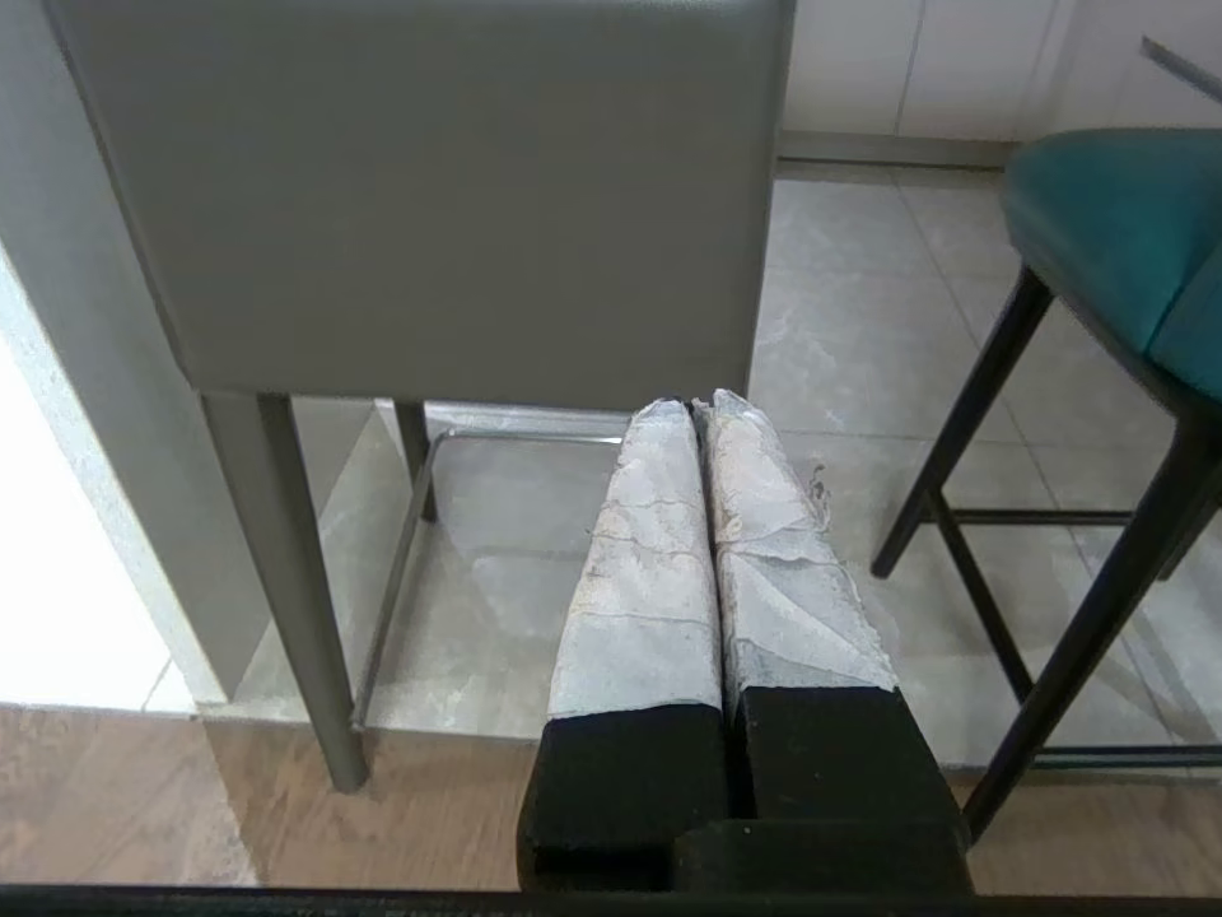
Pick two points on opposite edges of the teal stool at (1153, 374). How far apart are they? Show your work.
Physical span ≈ 60.4 cm
Edges: (1153, 130), (1153, 767)
Span in the image = 767 - 130 = 637 px
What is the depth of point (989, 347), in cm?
88.9
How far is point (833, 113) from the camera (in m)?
2.244
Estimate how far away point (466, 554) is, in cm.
117.8
